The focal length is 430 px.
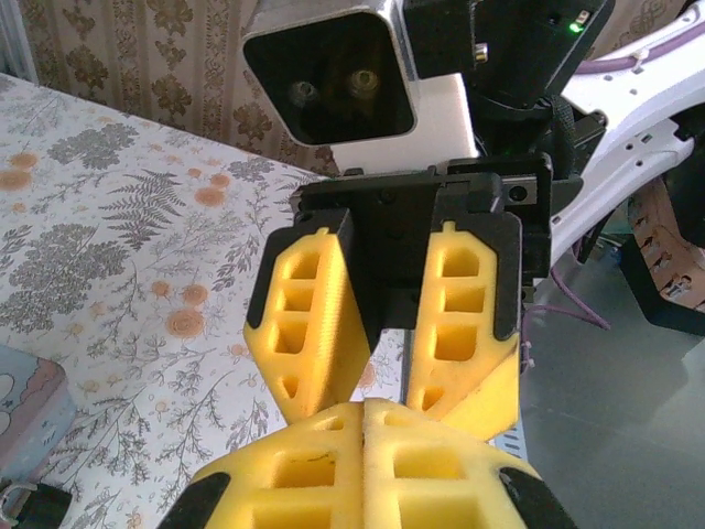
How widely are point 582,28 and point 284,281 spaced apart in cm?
15.7

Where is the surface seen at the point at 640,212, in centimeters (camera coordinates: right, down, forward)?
(48.5, -9.0, 72.5)

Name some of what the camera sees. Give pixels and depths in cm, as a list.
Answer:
- pale tin (26, 403): 31.3 cm

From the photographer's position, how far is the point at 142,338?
44.9 centimetres

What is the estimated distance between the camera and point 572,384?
1.877ft

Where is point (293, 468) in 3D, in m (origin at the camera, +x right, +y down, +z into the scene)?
(-0.011, 0.035, 0.073)

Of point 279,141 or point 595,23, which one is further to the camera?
point 279,141

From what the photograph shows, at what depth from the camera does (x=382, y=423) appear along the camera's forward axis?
80mm

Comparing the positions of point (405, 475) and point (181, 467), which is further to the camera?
point (181, 467)

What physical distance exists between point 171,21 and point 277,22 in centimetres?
66.4

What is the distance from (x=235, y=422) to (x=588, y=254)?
0.642 meters

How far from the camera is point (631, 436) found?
54.0cm

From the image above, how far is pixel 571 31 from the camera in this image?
17.2cm

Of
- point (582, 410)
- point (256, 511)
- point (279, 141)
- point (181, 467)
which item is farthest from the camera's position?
point (279, 141)

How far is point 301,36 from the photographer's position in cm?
10.9

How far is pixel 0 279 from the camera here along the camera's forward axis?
0.448 meters

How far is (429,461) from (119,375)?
0.430 metres

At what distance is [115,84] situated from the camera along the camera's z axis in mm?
723
